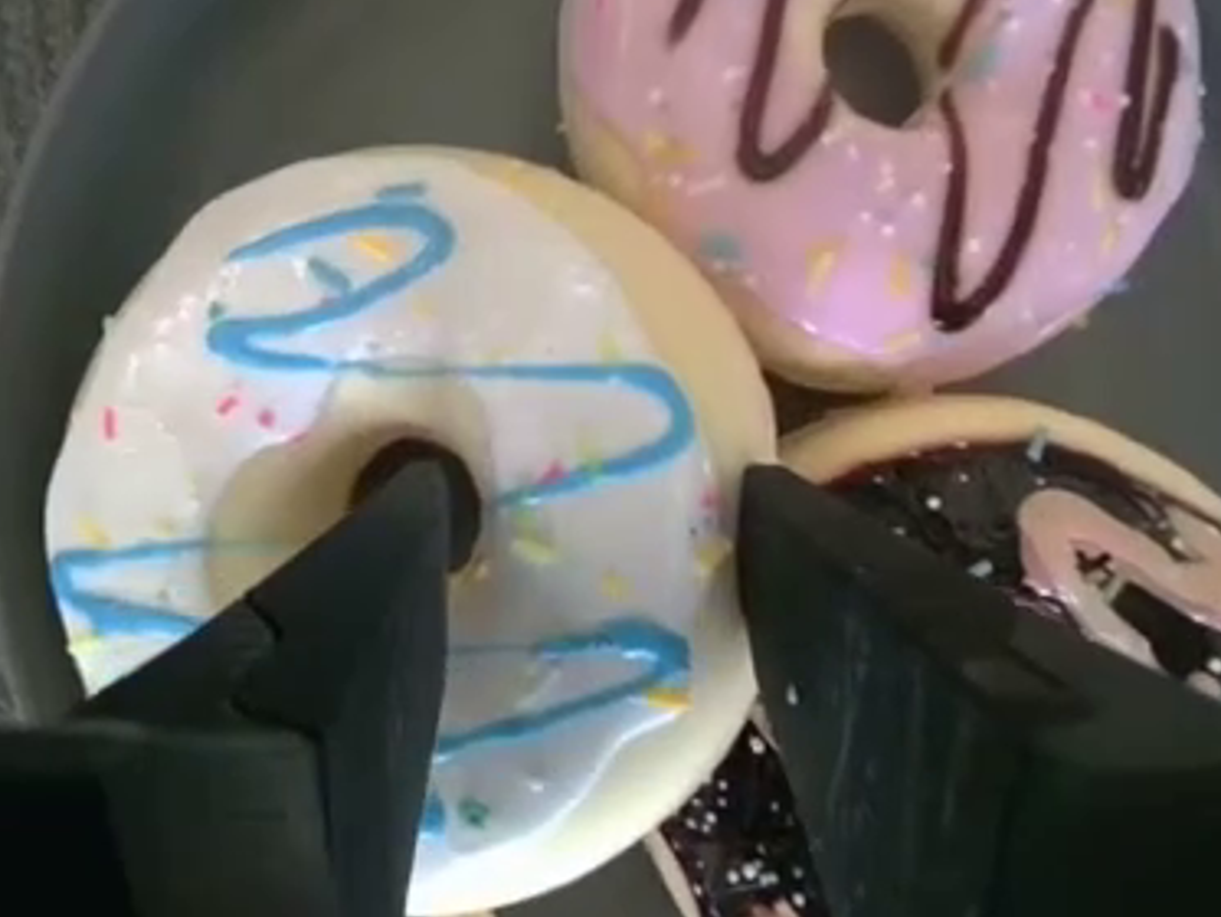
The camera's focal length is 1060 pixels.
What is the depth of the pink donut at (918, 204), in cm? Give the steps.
True span ≈ 8.1 cm
Edge pixels: (564, 83), (1199, 83)
Apparent span = 1199 - 564 = 635 px
Depth = focal length × true span / apparent span = 1060 × 8.1 / 635 = 13.5 cm
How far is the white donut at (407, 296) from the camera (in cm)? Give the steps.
True span ≈ 8.0 cm
Edge pixels: (136, 293), (738, 718)
Apparent span = √((738 - 136)² + (718 - 293)²) = 737 px
Depth = focal length × true span / apparent span = 1060 × 8.0 / 737 = 11.5 cm
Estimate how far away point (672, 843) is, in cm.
13.2
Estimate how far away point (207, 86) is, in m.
0.145
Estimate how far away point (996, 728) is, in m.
0.061
